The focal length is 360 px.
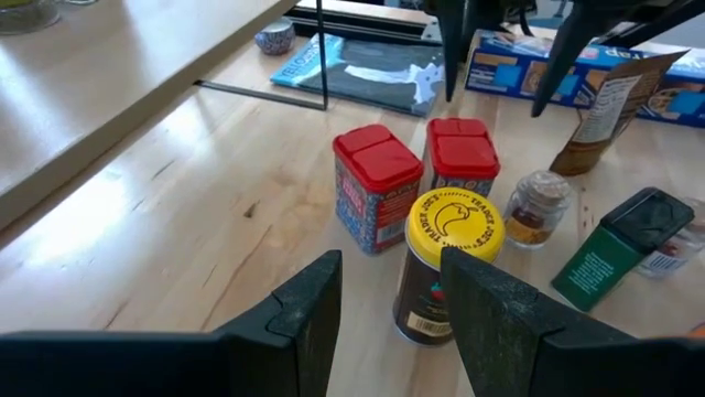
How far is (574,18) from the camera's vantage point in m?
0.212

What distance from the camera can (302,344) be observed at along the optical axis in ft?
0.199

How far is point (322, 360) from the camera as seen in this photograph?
0.077 metres

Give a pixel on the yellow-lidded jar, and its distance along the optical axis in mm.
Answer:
(452,220), 181 mm

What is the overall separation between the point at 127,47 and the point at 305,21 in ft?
1.369

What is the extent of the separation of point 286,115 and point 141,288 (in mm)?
250

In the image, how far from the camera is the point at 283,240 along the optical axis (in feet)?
1.005

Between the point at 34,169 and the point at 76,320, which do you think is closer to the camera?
the point at 34,169

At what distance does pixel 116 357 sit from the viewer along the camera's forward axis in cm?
3.5

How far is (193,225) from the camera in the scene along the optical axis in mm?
317

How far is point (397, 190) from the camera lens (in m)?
0.247

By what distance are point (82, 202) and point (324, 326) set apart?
36.1 cm

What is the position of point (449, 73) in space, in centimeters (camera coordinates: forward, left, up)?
(24.0, -6.4, 8.7)

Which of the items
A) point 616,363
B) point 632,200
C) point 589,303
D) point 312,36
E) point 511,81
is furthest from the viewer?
point 312,36

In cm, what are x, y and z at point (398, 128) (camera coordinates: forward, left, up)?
(41.9, -5.1, 8.6)

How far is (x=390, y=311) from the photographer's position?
263mm

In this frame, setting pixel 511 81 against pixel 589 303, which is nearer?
pixel 589 303

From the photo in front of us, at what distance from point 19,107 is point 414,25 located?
539 millimetres
